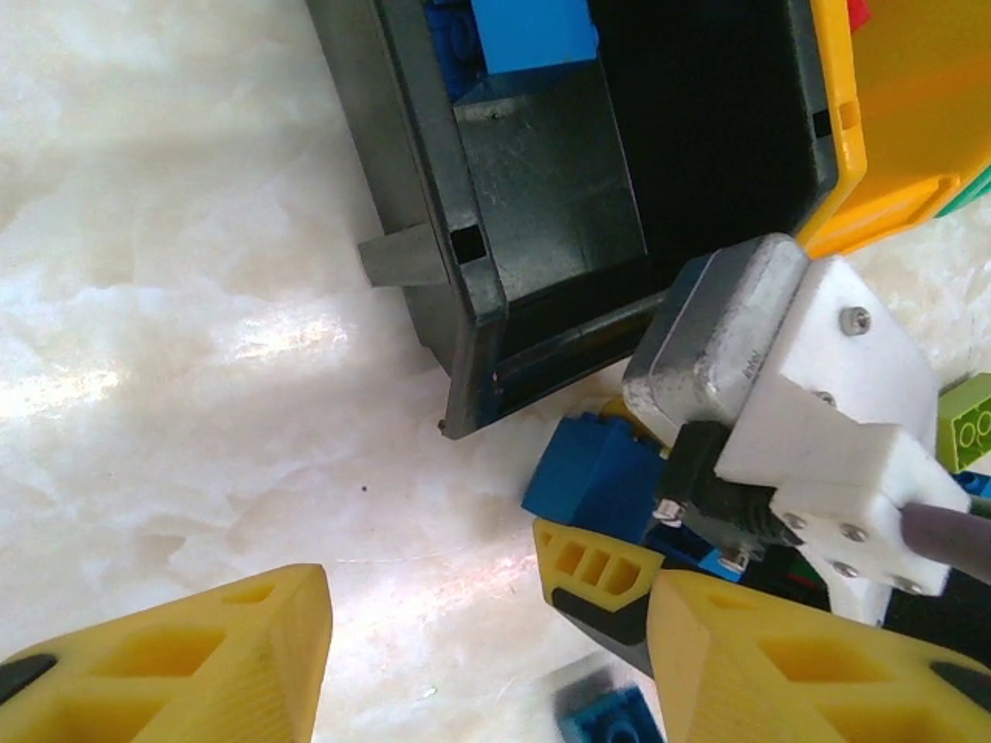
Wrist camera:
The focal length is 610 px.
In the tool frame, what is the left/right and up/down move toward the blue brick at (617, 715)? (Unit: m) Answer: 0.055 metres right, 0.171 metres down
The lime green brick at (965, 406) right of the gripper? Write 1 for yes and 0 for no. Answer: 1
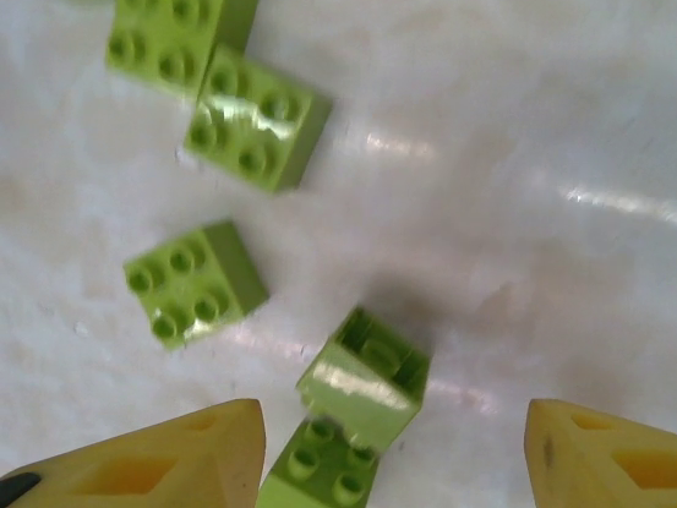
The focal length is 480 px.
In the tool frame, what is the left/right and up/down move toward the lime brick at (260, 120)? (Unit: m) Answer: 0.037 metres left, 0.044 metres up
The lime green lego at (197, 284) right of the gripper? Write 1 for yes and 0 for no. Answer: 0
